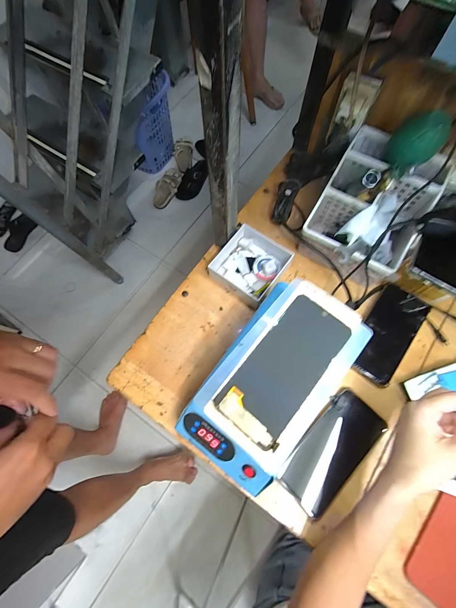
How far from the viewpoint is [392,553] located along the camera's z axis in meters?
0.336

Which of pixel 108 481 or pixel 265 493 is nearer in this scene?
pixel 265 493

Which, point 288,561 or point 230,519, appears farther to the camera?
point 230,519

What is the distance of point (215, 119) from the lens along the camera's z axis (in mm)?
263

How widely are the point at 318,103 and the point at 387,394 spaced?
18.97 inches

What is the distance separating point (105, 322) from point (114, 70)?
0.911 meters

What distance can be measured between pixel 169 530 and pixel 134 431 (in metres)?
0.352

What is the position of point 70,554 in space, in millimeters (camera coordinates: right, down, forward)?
(-508, 806, 855)

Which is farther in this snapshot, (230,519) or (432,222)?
(230,519)

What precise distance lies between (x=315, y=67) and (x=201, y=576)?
4.349 feet

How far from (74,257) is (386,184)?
1343 mm

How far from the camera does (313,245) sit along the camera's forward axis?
1.404 feet

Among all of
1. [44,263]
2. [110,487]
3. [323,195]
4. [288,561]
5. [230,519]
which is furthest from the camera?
[44,263]

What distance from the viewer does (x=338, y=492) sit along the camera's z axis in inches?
14.06

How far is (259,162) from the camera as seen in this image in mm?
1406

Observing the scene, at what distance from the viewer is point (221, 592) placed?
0.759 meters

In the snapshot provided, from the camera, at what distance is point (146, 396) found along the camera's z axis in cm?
40.9

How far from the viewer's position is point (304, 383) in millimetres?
282

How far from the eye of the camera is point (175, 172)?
1354mm

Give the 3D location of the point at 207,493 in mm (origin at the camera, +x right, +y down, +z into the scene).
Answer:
(-74, 684, 958)

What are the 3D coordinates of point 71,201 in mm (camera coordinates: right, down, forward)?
(-474, -310, 805)

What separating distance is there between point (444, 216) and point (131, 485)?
3.207ft

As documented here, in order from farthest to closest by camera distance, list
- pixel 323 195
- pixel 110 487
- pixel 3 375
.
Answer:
pixel 110 487 → pixel 323 195 → pixel 3 375
